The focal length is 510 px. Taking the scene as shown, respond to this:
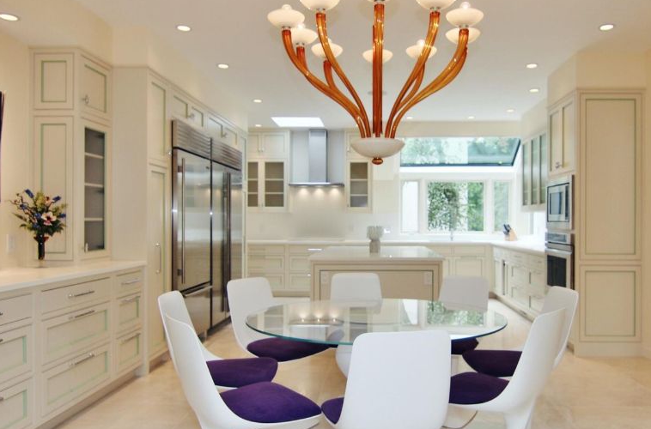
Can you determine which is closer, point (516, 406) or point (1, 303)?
point (516, 406)

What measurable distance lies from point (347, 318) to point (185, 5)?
7.85 feet

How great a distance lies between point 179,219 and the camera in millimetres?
4502

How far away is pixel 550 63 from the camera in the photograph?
4540mm

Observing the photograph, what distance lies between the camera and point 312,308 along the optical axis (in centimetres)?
282

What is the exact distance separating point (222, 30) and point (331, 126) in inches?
147

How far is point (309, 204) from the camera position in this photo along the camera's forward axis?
802 cm

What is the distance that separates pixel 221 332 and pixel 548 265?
136 inches

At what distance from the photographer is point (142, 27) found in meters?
3.99

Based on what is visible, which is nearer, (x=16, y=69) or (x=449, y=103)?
(x=16, y=69)

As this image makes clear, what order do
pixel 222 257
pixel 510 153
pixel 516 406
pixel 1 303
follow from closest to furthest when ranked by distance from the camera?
pixel 516 406 < pixel 1 303 < pixel 222 257 < pixel 510 153

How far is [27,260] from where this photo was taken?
3.63 meters

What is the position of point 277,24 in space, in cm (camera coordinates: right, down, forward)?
(-22, -90, 246)

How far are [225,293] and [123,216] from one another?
1.96 metres

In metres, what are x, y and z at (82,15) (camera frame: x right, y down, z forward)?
(-1.62, -1.33, 3.62)

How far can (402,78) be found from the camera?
514cm

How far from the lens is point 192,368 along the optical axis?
182cm

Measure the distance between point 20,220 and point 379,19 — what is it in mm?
2719

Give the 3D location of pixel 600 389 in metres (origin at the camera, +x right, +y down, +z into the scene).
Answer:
(1.93, 1.23, 3.37)

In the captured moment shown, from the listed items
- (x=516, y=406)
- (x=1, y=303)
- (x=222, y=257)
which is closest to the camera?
(x=516, y=406)

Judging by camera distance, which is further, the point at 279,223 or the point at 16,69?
the point at 279,223

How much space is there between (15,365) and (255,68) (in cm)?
320

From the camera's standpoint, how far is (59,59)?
3.68 m
